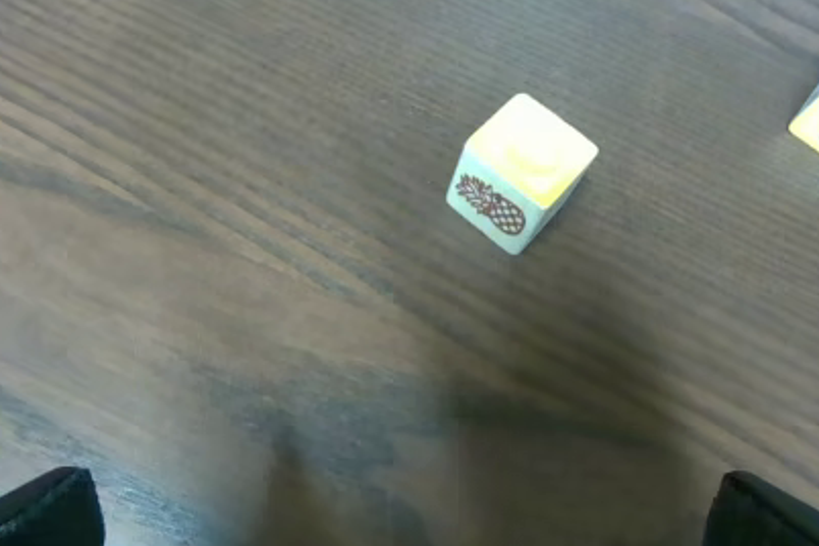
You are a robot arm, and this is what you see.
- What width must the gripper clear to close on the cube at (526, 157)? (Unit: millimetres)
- 30 mm
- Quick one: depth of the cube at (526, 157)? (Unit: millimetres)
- 184 mm
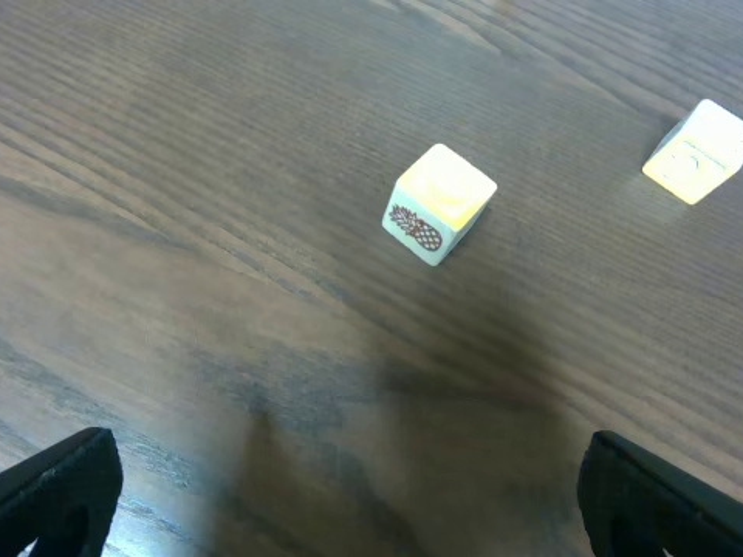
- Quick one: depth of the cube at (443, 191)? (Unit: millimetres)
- 184 mm
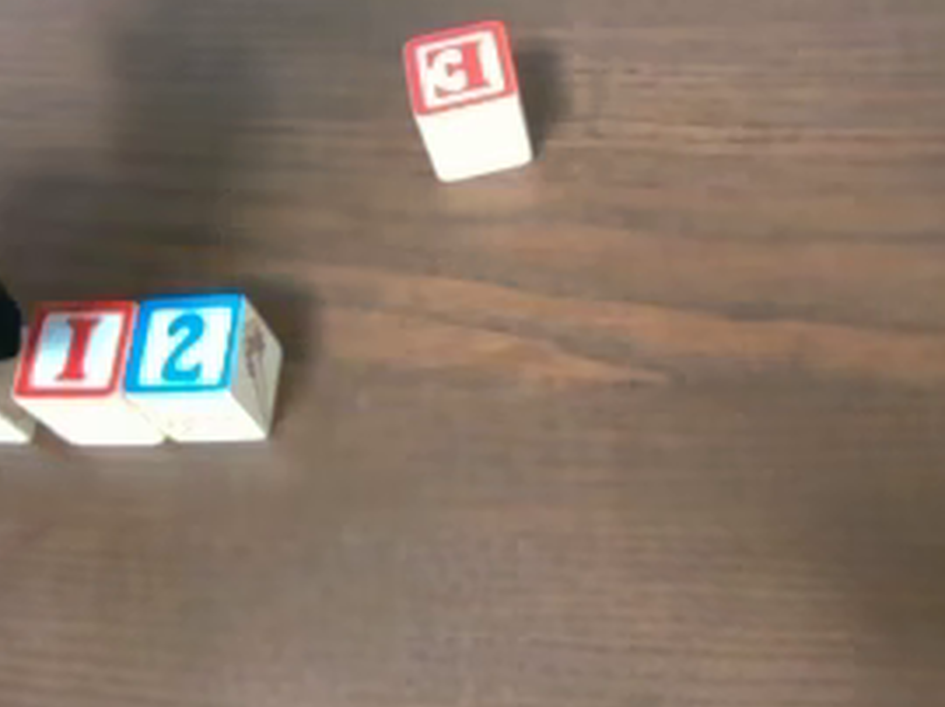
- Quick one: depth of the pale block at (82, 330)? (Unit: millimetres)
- 304 mm
